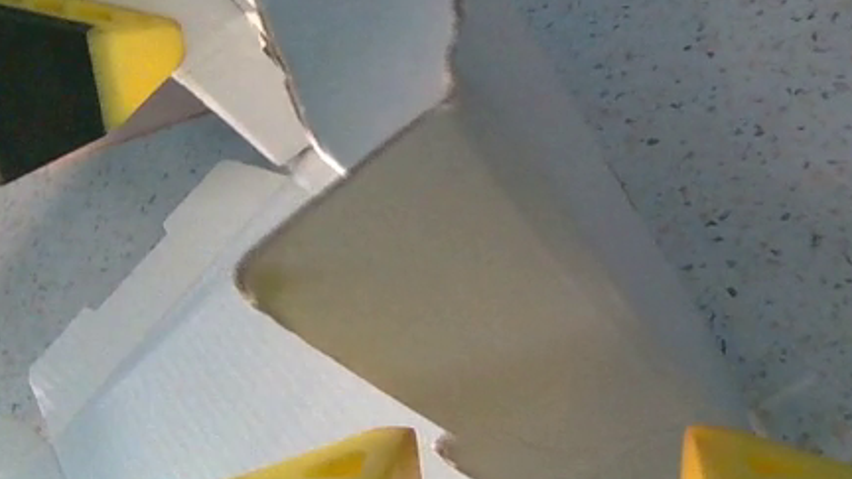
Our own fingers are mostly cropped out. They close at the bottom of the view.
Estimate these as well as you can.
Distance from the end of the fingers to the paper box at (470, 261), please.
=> Estimated at 34 millimeters.
